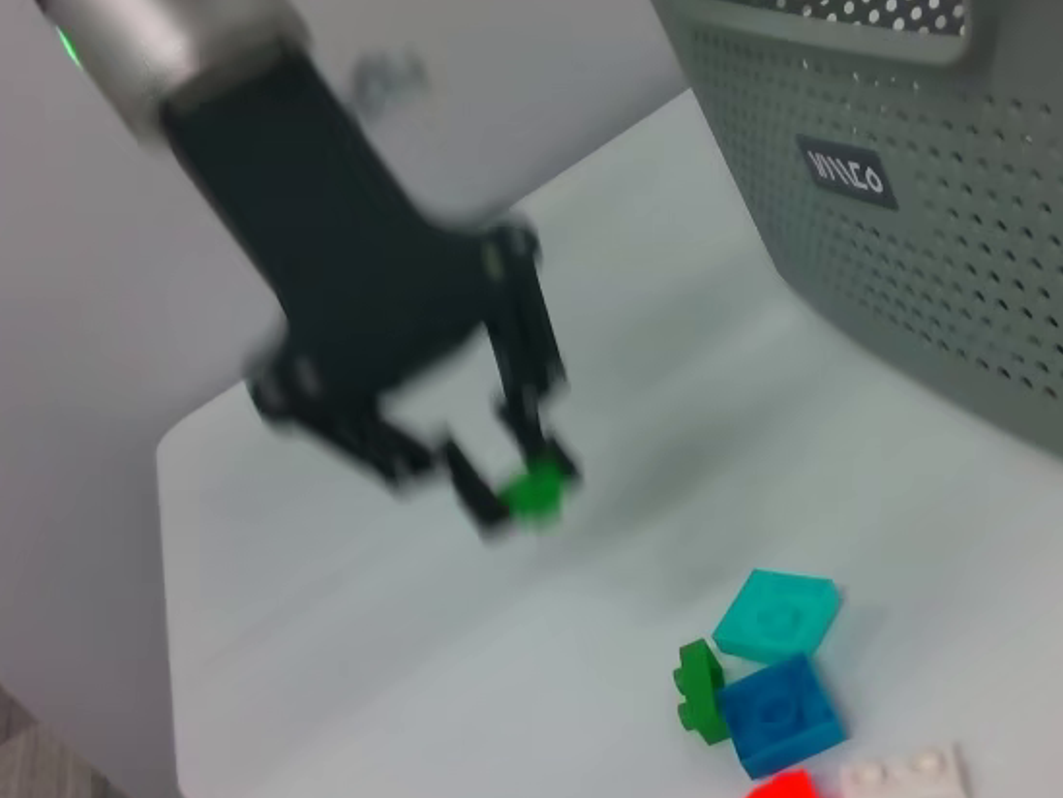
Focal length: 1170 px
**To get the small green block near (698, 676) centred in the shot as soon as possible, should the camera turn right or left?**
right

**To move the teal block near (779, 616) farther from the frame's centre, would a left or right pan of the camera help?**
left

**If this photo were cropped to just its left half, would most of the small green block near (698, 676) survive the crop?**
no

